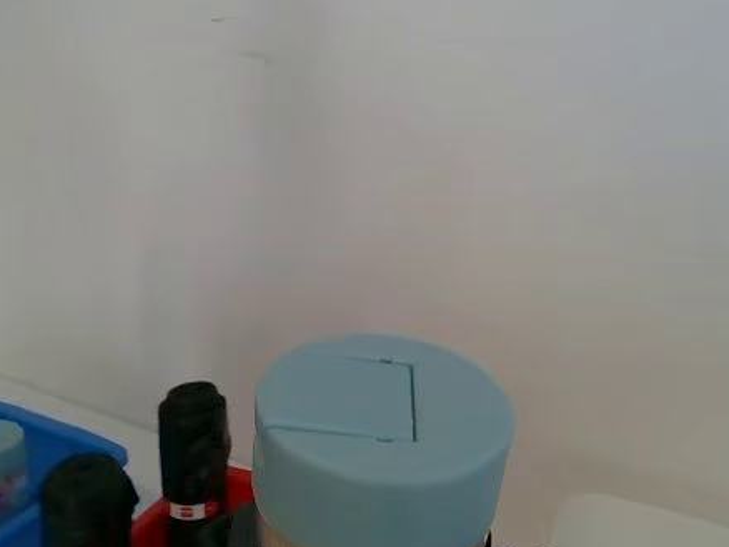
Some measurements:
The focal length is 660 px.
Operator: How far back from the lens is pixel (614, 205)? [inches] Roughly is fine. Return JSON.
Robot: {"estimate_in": 16}
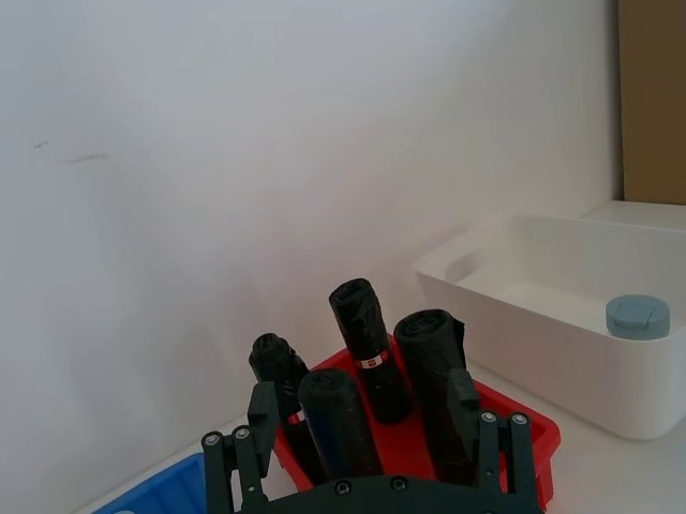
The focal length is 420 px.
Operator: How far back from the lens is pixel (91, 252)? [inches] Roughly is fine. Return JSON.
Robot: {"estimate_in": 17}
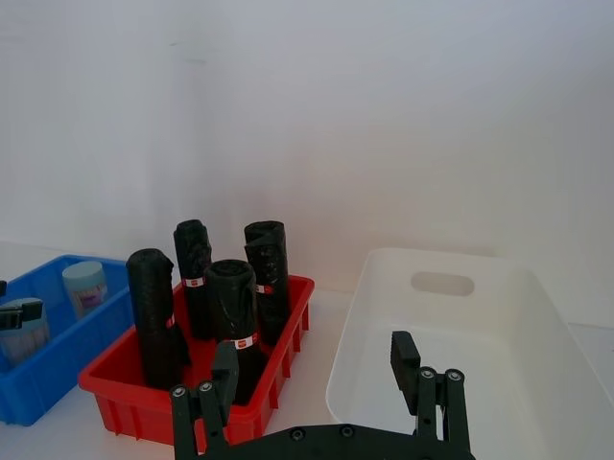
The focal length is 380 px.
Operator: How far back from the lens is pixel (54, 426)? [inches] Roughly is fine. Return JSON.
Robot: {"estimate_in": 15}
